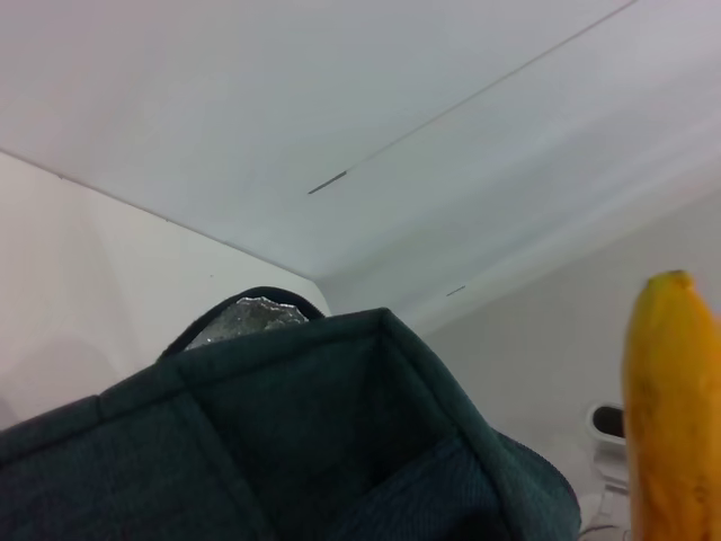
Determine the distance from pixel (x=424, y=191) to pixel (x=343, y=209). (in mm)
100 millimeters

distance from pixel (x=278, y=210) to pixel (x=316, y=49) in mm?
231 millimeters

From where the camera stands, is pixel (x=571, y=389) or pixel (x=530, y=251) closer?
pixel (x=530, y=251)

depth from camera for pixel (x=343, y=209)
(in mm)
724 millimeters

